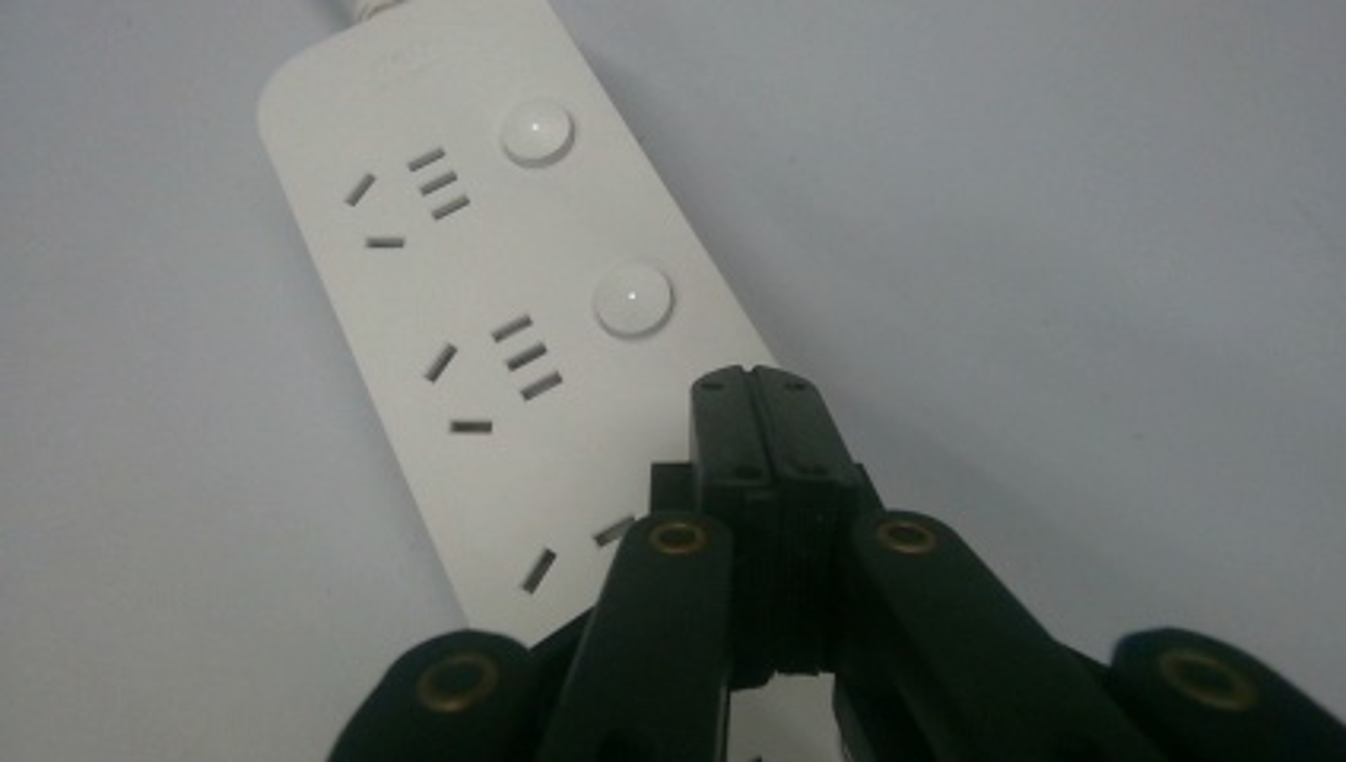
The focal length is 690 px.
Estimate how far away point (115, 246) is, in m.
0.170
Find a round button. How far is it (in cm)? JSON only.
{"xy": [633, 293], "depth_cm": 12.5}
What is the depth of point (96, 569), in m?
0.146
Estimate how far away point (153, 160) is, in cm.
17.7
